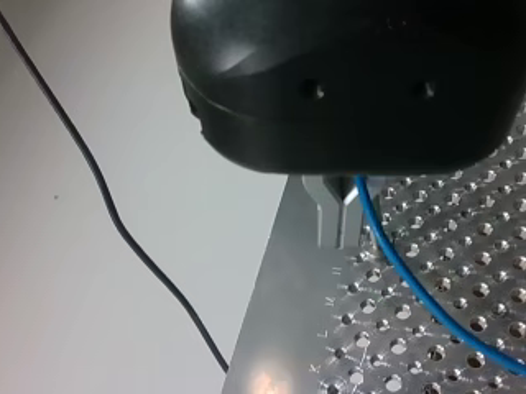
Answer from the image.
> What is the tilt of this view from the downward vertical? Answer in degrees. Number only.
38
